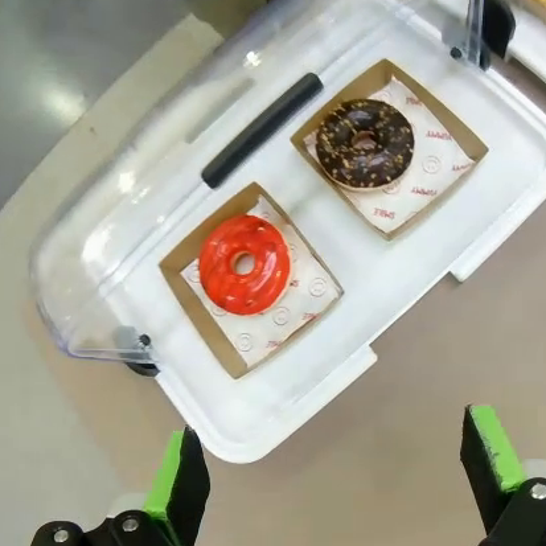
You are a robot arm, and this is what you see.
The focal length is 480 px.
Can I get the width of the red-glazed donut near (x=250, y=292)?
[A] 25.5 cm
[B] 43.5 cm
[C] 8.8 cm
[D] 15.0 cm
[C] 8.8 cm
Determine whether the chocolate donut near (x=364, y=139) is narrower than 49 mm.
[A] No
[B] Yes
[A] No
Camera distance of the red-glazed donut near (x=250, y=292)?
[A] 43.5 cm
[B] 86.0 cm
[A] 43.5 cm
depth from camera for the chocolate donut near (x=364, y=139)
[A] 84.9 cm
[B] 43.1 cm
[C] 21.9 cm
[B] 43.1 cm
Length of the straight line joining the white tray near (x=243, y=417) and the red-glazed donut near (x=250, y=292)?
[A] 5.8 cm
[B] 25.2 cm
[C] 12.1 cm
[C] 12.1 cm
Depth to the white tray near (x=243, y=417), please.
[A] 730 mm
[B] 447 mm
[B] 447 mm
